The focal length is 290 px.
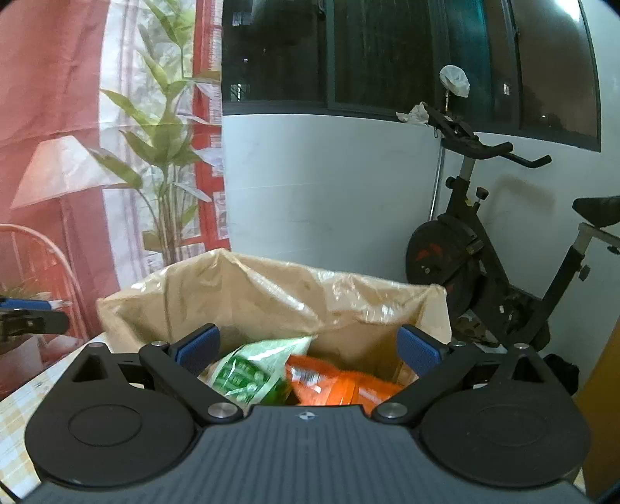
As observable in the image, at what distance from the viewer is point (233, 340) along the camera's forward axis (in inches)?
15.27

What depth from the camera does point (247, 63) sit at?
106.3cm

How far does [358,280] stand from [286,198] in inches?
36.83

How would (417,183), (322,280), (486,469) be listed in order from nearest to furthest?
1. (486,469)
2. (322,280)
3. (417,183)

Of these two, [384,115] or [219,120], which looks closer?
[219,120]

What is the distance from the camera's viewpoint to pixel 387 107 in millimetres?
1340

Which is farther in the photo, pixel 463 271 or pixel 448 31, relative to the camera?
pixel 448 31

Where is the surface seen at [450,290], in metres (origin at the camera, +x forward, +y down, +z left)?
(1.166, 0.152, -0.633)

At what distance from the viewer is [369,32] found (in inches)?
47.09

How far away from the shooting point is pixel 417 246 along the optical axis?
1341 mm

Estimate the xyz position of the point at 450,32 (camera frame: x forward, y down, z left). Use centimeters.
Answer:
(120.5, -136.2, -87.6)

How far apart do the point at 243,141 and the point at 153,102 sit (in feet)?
1.680

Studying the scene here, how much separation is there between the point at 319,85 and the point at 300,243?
2.529 ft

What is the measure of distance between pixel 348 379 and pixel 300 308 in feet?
0.349

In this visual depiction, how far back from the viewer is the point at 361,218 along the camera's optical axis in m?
1.353

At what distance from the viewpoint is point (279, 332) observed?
0.355 metres

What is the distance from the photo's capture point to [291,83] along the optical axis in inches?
46.64
